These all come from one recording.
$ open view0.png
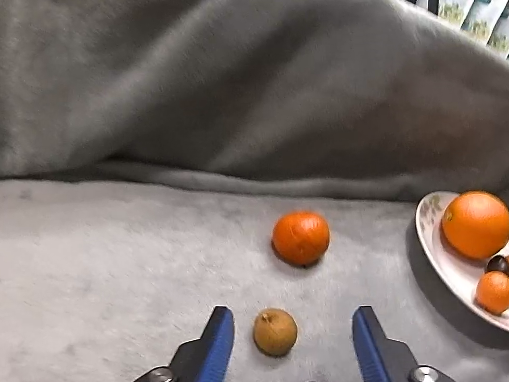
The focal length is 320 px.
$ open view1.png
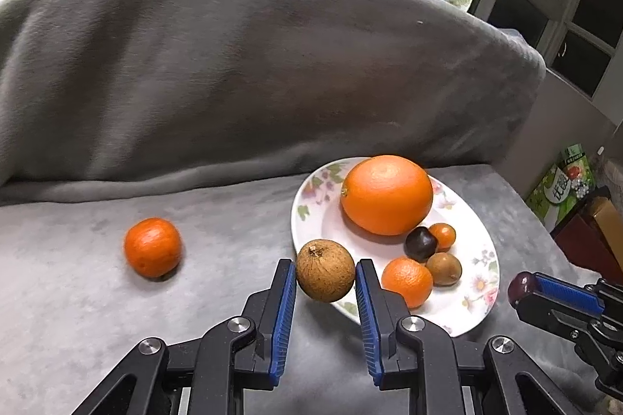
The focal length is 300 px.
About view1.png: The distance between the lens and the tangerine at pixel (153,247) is 16 centimeters.
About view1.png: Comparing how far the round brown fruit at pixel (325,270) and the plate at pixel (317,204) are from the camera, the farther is the plate.
